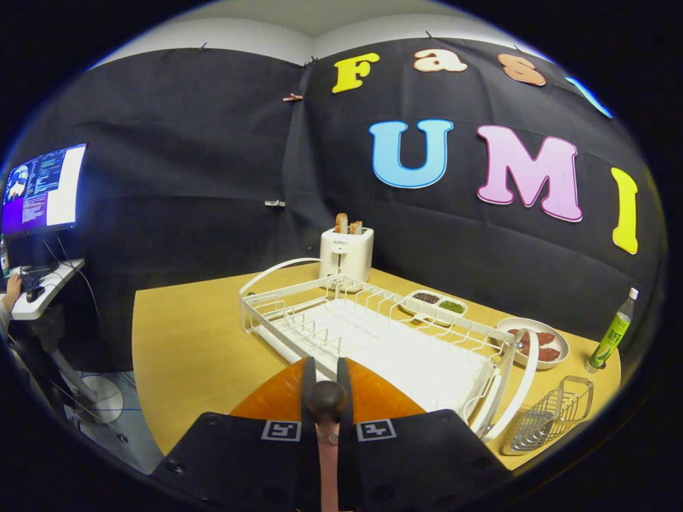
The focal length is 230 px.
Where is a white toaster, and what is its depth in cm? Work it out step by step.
Location: (346, 249)
Edges: (320, 251), (371, 255)
Apparent size = √((371 - 320)² + (255 - 251)²) = 51 px
True size ≈ 13.0 cm
Distance from the camera = focal length · true size / apparent size = 230 · 13.0 / 51 = 58.6 cm
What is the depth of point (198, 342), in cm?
33.3
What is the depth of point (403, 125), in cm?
67.8
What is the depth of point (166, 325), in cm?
36.3
